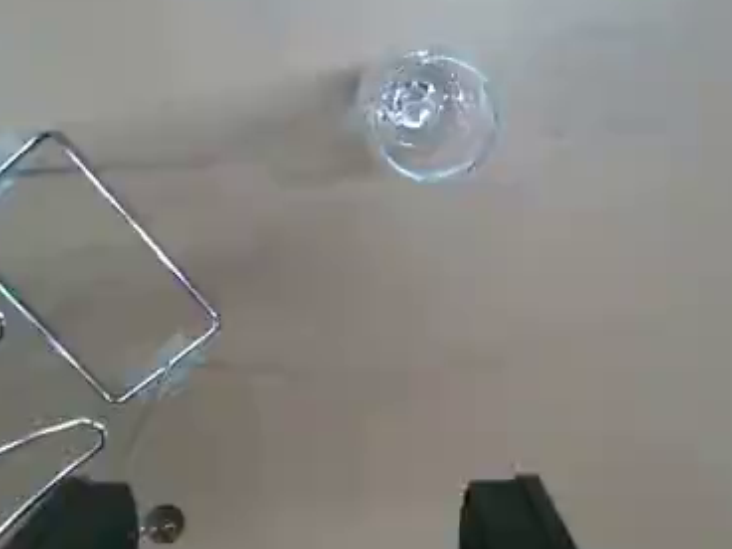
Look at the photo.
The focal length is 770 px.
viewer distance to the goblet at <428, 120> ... 57.0 cm.
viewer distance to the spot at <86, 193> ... 57.8 cm.
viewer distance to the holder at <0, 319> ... 60.5 cm.
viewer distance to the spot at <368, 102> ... 56.4 cm.
